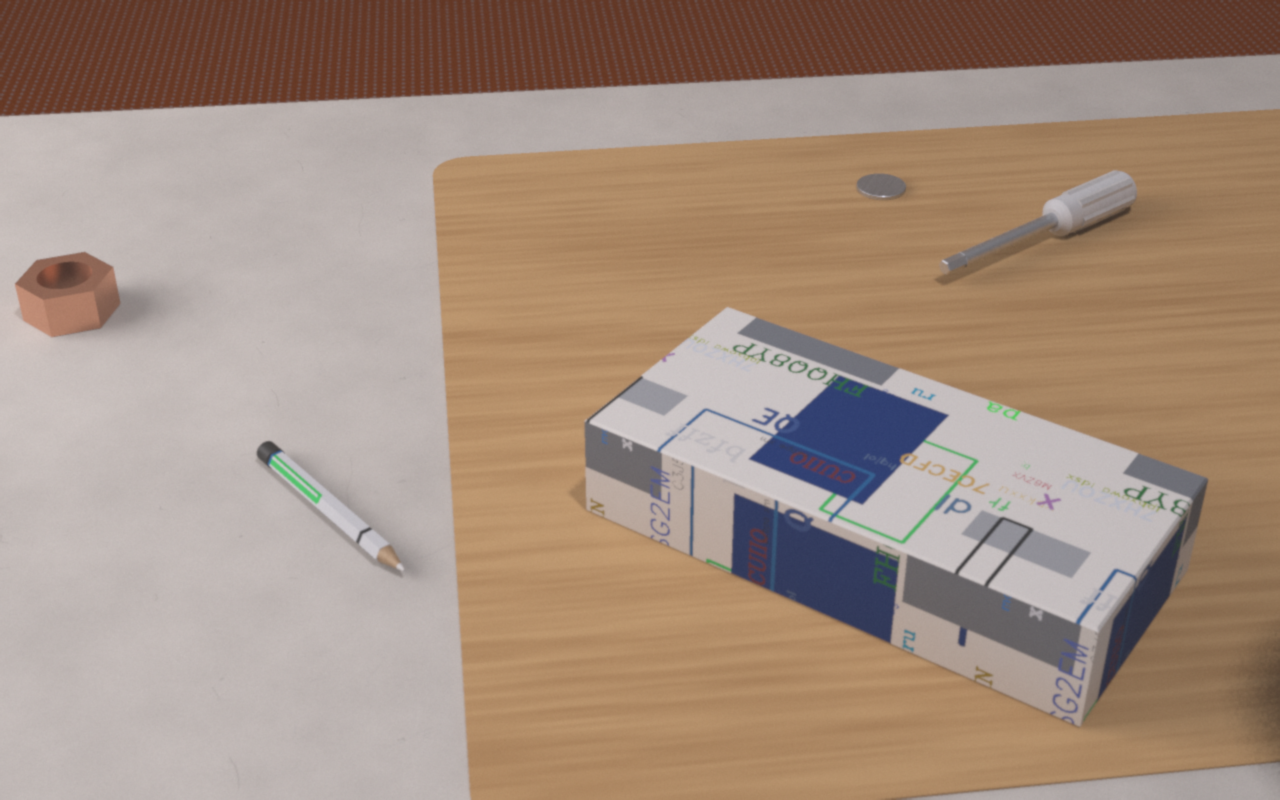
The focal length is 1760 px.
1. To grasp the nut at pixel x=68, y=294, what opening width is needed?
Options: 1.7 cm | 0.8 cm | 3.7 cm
3.7 cm
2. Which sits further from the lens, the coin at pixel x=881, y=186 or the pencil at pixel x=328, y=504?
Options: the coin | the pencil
the coin
